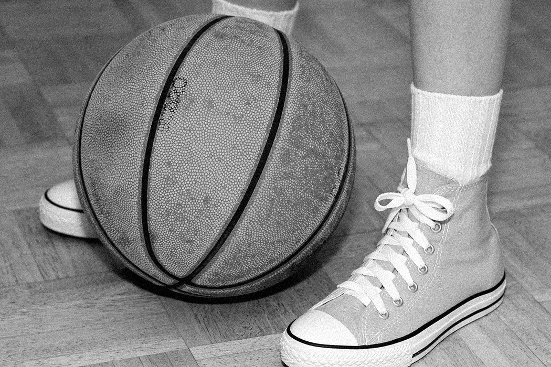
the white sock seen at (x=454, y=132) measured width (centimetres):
8.9
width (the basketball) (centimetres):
23.7
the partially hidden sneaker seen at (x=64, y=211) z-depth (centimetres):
123.2
